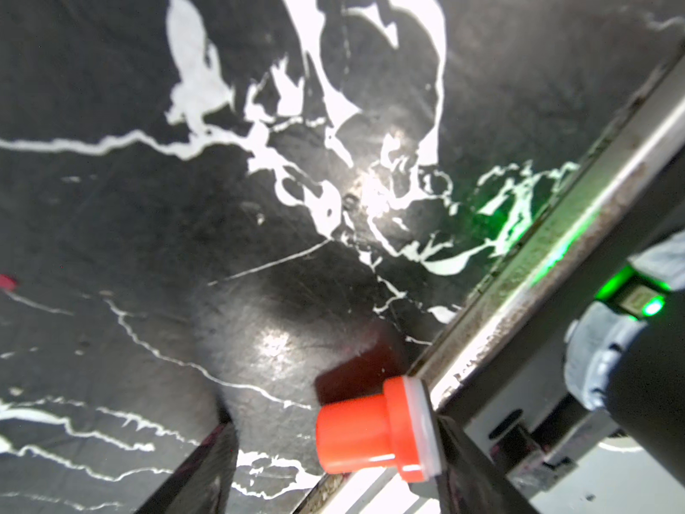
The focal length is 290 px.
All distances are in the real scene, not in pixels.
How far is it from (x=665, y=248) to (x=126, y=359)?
137mm

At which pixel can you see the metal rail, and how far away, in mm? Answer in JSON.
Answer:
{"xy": [564, 213], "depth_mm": 74}

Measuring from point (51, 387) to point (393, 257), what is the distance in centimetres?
9.0

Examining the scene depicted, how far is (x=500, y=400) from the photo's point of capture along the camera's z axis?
0.088 meters

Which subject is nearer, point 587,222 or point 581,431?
point 587,222

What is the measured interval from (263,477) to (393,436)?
0.189ft

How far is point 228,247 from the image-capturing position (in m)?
0.062

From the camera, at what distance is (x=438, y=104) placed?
2.31 inches

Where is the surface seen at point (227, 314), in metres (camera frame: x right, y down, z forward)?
(-0.028, 0.013, 0.069)

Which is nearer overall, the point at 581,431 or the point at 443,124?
the point at 443,124

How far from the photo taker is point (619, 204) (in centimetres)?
7.3

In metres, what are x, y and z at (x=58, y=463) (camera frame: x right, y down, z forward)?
(-0.082, 0.056, 0.082)

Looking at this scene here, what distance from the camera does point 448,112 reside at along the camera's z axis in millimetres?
60

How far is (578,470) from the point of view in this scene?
131 mm

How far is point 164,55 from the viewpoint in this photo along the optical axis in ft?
0.154

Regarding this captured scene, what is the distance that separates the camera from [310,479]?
0.347 ft

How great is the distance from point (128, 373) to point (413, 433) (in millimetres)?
73
